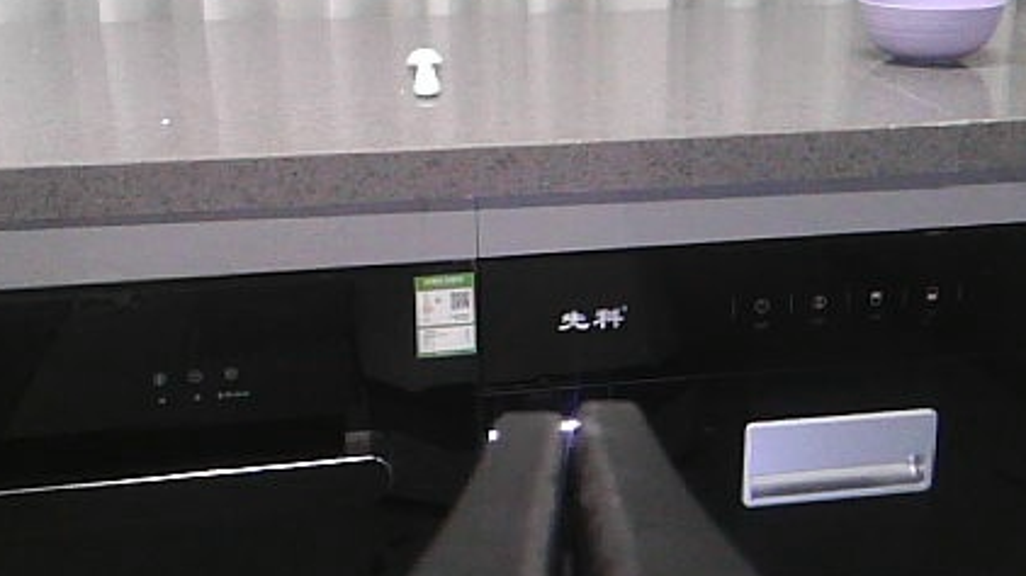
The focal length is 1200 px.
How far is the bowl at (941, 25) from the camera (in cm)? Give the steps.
Actual span ~ 11.5 cm
Edges: (866, 25), (995, 25)
Span in the image = 995 - 866 = 129 px
Distance = focal length * actual span / span in the image = 1200 * 11.5 / 129 = 107.0 cm
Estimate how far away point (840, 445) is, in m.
0.98
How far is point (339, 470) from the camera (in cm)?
89.0
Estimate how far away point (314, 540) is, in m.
0.90
